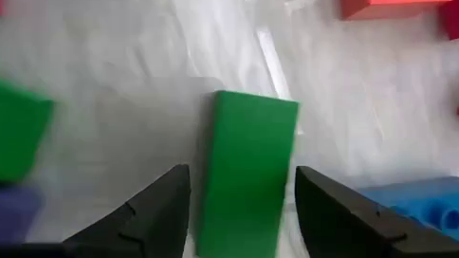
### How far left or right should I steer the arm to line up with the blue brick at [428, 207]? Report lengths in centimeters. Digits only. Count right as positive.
7.1

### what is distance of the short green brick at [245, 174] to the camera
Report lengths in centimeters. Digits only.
11.4

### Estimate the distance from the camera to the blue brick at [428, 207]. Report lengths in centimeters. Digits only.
11.6

